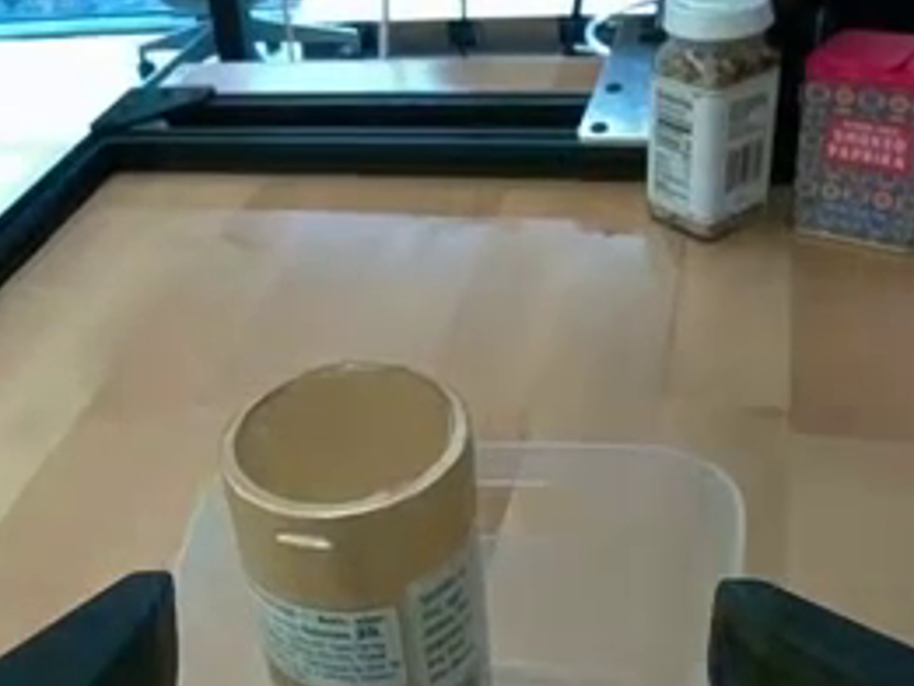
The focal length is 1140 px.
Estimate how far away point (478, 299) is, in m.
0.518
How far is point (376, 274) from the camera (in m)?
0.548
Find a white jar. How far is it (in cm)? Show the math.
Pixel: (716, 15)
Opposite edges: (656, 103), (774, 112)
Size in pixels = sqrt((774 - 656)^2 + (112 - 103)^2) = 118 px
Actual size ≈ 5.1 cm
Depth = focal length * actual size / size in pixels = 1140 * 5.1 / 118 = 49.3 cm
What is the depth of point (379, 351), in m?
0.495
